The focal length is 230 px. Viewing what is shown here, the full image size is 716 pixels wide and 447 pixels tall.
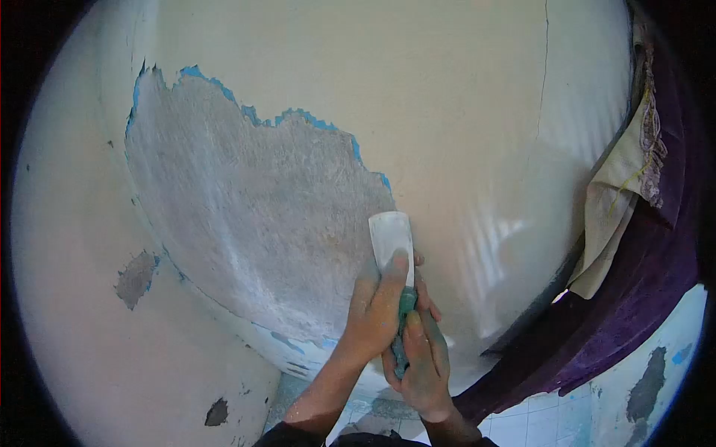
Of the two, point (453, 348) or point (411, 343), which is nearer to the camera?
point (411, 343)

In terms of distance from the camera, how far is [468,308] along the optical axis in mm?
313

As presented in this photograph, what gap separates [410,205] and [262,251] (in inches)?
9.47

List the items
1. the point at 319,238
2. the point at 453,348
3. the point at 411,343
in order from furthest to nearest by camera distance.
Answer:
the point at 453,348 → the point at 319,238 → the point at 411,343

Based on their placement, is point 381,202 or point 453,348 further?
point 453,348

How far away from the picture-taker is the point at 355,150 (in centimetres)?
19.4

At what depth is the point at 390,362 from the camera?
20.9cm

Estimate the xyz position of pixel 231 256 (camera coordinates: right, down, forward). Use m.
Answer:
(-0.247, 0.046, 0.377)

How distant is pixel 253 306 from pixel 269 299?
103 mm

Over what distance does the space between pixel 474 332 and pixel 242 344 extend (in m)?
0.98

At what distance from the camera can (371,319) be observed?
195 mm

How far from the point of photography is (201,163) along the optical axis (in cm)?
23.9

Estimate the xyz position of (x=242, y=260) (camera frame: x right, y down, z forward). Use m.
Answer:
(-0.219, 0.051, 0.373)

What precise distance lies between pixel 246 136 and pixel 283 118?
0.174 feet

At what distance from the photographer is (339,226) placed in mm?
260

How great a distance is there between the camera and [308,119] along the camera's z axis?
7.22 inches

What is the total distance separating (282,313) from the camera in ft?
1.59

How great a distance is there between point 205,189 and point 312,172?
0.604ft

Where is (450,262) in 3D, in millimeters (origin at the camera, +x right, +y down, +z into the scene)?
(102, 36, 253)

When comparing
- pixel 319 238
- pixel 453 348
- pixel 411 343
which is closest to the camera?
pixel 411 343

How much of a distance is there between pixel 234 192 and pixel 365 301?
21.4cm

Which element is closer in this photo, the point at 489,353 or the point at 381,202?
the point at 381,202

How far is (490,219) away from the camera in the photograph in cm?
20.5
